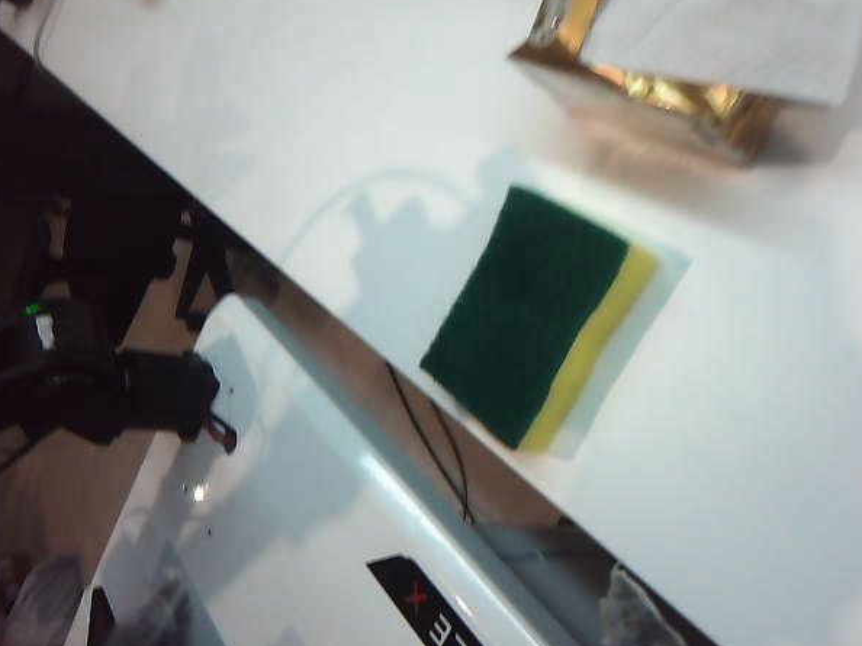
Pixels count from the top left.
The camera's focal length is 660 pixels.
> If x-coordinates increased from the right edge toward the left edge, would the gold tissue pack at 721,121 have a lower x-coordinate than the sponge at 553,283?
yes
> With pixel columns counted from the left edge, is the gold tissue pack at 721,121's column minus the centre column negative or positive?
positive
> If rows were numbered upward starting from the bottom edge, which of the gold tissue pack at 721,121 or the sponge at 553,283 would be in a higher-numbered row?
the gold tissue pack
